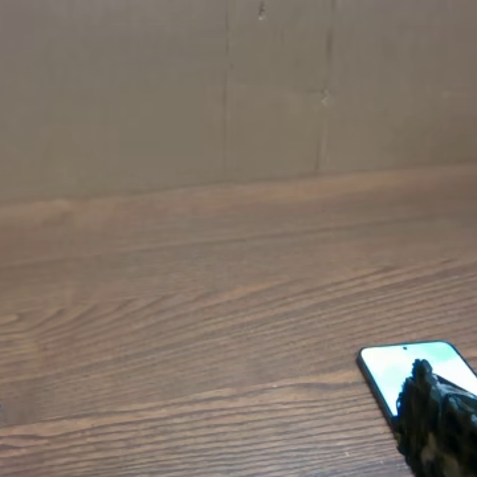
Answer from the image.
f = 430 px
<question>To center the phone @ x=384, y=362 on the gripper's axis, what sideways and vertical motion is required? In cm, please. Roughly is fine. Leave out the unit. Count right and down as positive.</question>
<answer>+13, +15</answer>
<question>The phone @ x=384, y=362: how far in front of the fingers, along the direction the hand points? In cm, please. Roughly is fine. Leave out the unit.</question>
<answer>17</answer>
